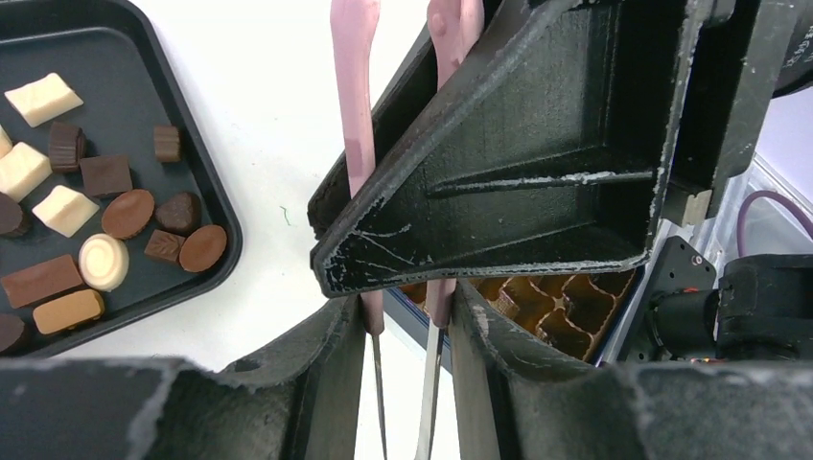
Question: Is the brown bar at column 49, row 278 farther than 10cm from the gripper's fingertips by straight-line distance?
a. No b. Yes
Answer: b

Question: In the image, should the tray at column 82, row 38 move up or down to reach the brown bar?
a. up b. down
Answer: b

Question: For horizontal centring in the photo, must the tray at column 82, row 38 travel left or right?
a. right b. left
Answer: a

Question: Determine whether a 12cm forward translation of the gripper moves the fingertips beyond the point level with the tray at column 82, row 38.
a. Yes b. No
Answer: b

